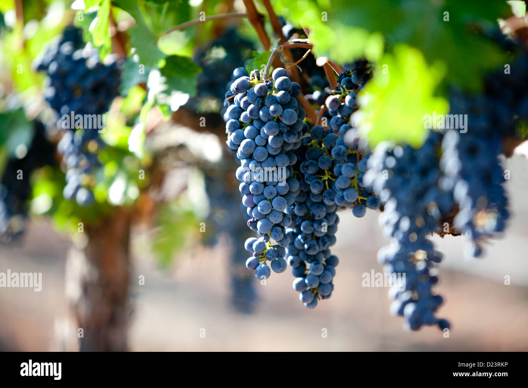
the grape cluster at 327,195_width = 6 cm.
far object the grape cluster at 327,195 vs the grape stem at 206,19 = The grape stem.
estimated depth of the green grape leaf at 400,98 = 35 cm.
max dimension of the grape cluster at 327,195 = 19 cm.
